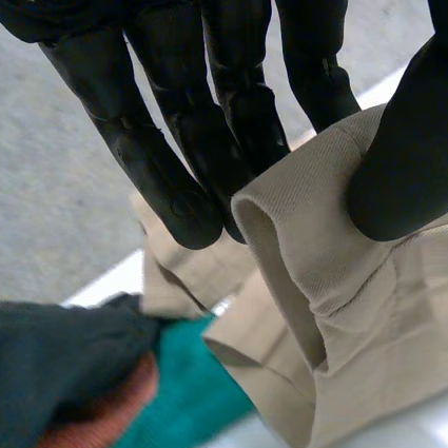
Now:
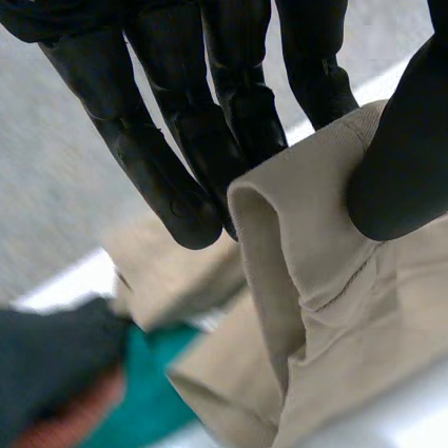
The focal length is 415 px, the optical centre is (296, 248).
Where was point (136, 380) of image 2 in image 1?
[169, 378]
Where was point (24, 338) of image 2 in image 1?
[46, 328]
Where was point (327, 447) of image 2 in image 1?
[397, 437]
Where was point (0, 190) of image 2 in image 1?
[26, 199]
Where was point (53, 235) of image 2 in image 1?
[79, 244]
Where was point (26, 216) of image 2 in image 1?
[52, 225]
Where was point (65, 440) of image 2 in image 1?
[95, 442]
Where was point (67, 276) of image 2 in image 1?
[95, 285]
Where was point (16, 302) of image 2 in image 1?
hidden
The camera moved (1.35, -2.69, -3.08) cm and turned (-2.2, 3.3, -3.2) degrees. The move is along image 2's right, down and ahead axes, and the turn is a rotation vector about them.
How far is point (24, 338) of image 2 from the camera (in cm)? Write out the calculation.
Same point in image 1: (46, 328)
Lens distortion: small
Corrected for the turn = (46, 328) rotated by (2.2, -3.3, 3.2) degrees = (10, 299)
Parallax in y = 299 - 338 = -39 px
Pixels from centre = 299 - 248 = 51 px
Depth = (focal length × move down - pixels from centre × move ahead) / parallax = (415 × (-2.69) - 51 × (-3.08)) / (-39) = (-1116.35 - (-157.08)) / (-39) = -959.27 / (-39) = 24.6 cm
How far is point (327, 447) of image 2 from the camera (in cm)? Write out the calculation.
Same point in image 1: (397, 437)
Lens distortion: small
Corrected for the turn = (397, 437) rotated by (2.2, -3.3, 3.2) degrees = (361, 421)
Parallax in x = 361 - 327 = 34 px
Pixels from centre = 361 - 296 = 65 px
Depth = (focal length × move right - pixels from centre × move ahead) / parallax = (415 × 1.35 - 65 × (-3.08)) / 34 = (560.25 - (-200.2)) / 34 = 760.45 / 34 = 22.4 cm
